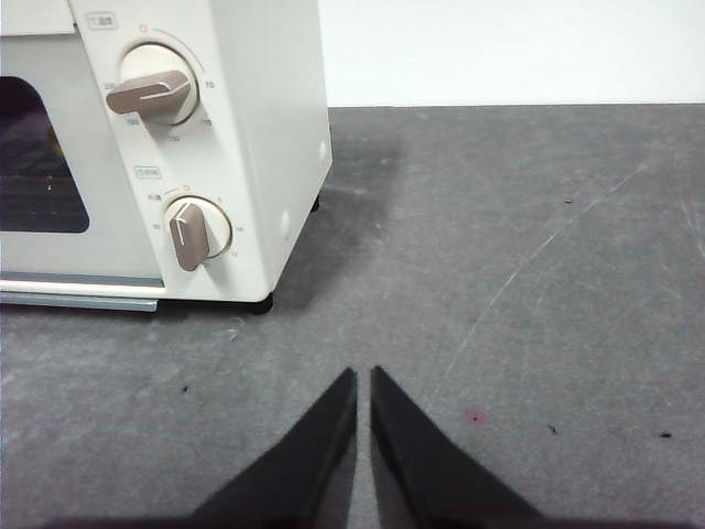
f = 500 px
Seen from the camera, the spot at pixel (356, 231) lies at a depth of 41 cm.
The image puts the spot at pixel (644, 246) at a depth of 37 cm.
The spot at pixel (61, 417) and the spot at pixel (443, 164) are 40 cm apart.
